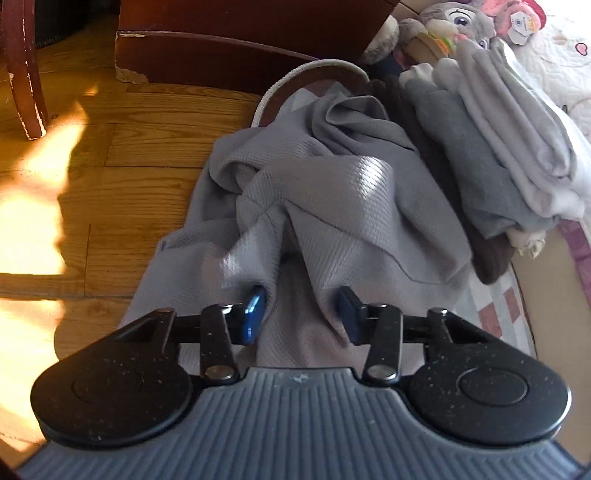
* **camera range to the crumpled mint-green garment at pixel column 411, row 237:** Crumpled mint-green garment not visible
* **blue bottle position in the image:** No blue bottle visible
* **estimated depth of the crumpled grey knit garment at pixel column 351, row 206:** 14.6 cm
